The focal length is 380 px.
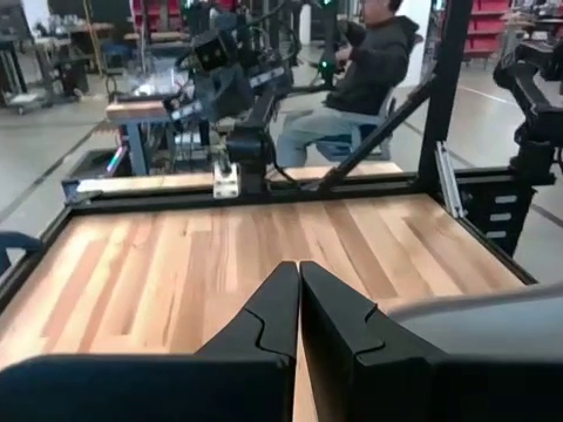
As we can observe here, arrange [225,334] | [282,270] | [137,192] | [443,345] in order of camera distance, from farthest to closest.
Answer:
1. [137,192]
2. [443,345]
3. [282,270]
4. [225,334]

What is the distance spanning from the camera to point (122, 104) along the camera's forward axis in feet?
5.796

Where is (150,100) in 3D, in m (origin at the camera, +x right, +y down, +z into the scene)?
(-0.645, -0.546, 1.846)

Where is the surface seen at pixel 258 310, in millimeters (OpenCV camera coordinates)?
(-5, 19, 74)

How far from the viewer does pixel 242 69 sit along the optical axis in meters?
0.516

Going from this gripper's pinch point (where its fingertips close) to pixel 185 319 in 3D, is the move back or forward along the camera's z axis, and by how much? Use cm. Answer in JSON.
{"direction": "forward", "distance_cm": 38.7}

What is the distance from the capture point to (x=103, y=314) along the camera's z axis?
1.657 feet

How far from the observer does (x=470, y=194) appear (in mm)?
820

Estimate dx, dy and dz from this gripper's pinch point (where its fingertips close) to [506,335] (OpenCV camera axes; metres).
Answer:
(0.119, 0.049, 0.104)

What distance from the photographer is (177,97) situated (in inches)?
21.12

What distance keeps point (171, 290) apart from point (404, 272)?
0.350 metres

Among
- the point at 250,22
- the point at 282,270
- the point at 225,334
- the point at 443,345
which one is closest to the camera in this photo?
the point at 225,334

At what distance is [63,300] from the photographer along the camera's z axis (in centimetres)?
52.9

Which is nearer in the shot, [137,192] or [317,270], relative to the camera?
[317,270]

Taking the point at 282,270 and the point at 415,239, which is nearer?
the point at 282,270

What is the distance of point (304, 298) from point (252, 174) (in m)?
0.689

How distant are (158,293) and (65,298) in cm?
13.7

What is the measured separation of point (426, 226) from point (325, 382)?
676mm

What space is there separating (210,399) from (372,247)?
632mm

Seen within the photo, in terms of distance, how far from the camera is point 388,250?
0.638m

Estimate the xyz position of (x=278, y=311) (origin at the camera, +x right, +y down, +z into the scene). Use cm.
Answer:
(-0.1, 1.9, 7.4)

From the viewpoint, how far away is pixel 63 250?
0.643 meters

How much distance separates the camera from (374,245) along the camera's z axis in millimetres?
653

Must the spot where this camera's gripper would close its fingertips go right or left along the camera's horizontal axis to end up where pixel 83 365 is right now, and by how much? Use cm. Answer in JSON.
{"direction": "left", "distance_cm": 2.4}

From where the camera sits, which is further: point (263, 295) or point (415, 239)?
point (415, 239)

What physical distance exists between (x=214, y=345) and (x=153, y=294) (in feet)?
1.709

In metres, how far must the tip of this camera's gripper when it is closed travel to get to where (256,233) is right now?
0.580
